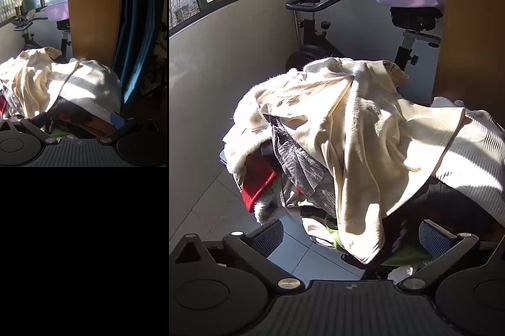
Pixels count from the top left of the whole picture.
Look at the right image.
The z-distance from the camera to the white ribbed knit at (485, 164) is 37.3 cm.
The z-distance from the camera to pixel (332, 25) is 128.5 cm.
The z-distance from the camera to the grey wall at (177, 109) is 92.3 cm.
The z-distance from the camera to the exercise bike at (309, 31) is 104.2 cm.
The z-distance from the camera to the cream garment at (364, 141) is 42.9 cm.
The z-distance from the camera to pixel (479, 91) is 56.0 cm.
